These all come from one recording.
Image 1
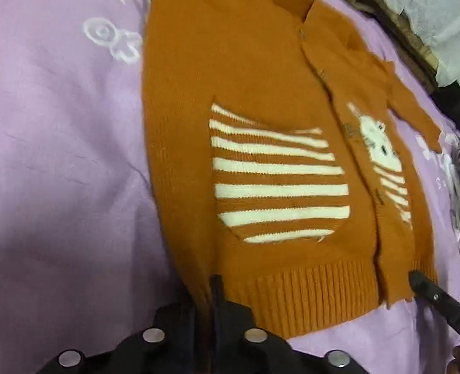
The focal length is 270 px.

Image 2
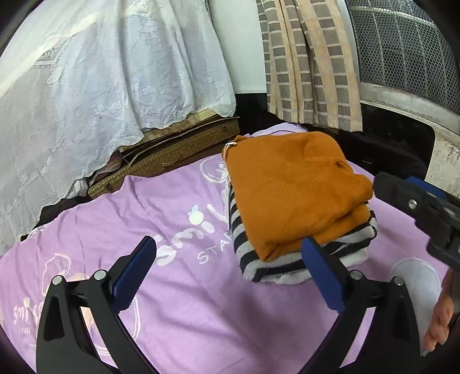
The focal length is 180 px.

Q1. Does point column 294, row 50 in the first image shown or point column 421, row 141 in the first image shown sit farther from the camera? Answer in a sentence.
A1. That's point column 421, row 141 in the first image shown.

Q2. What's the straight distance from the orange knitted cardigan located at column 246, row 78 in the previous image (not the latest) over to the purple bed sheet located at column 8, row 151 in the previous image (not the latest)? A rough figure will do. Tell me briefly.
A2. Somewhere around 14 centimetres.

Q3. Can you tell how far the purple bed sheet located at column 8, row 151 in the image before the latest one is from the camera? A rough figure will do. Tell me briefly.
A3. Maybe 8 centimetres.

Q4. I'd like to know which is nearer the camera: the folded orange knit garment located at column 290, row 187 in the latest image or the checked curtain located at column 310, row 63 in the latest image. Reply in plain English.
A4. The folded orange knit garment, by the look of it.

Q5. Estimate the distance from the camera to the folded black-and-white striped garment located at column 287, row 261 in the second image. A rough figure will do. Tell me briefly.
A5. 17 centimetres, roughly.

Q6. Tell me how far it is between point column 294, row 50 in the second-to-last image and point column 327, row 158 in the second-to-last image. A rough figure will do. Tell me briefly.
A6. Approximately 13 centimetres.

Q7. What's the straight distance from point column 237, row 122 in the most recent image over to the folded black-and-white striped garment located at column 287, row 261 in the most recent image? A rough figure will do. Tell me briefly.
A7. About 75 centimetres, straight-line.

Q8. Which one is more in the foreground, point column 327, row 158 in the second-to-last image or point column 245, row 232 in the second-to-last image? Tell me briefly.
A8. Point column 245, row 232 in the second-to-last image, it seems.

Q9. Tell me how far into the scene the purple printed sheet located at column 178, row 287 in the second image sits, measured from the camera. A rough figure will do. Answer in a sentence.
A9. It's 24 centimetres away.

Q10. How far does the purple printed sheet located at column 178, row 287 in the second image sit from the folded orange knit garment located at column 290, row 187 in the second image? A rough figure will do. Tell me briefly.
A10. Around 22 centimetres, point to point.

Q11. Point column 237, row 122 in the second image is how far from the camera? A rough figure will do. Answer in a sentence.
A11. I'd say 82 centimetres.

